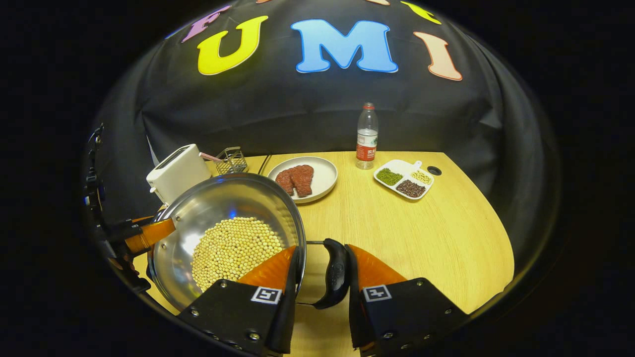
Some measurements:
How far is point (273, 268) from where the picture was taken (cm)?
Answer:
9.6 cm
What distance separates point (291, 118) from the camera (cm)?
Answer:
53.1 cm
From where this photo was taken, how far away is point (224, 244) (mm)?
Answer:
198 mm
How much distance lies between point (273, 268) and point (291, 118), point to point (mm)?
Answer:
551 mm
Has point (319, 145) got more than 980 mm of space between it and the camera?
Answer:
no
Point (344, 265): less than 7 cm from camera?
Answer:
no
